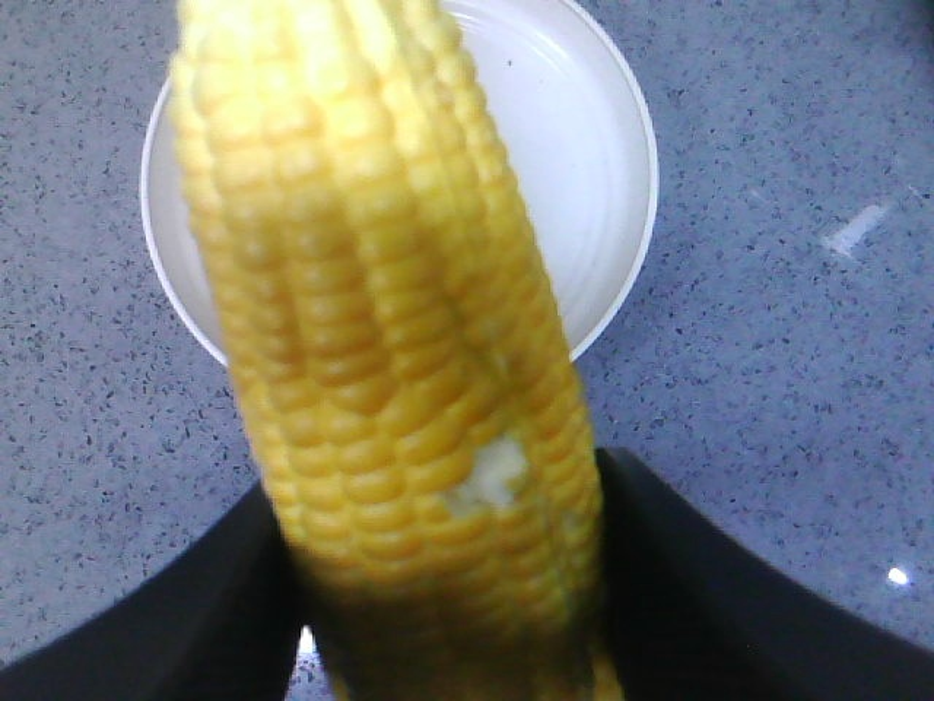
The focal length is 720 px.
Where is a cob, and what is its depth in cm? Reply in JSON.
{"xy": [406, 386], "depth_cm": 8.1}
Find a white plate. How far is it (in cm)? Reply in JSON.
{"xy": [569, 108], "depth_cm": 29.7}
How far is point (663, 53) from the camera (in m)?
0.311
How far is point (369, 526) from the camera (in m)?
0.085
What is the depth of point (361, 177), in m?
0.076
